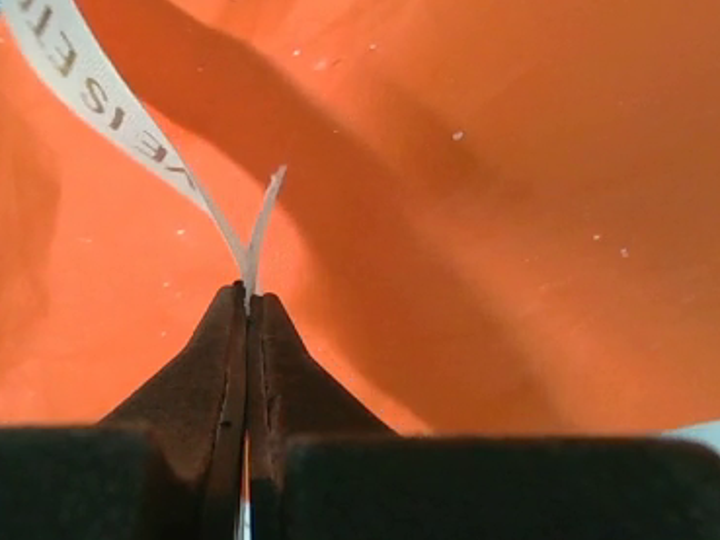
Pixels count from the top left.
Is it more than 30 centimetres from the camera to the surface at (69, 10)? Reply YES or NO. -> NO.
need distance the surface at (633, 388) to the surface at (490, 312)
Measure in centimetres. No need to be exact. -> 4 centimetres.
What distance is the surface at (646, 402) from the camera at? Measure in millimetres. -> 190 millimetres.
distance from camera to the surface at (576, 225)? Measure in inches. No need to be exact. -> 7 inches.
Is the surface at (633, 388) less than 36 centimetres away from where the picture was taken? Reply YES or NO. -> YES.
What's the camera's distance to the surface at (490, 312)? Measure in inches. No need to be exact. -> 7 inches.
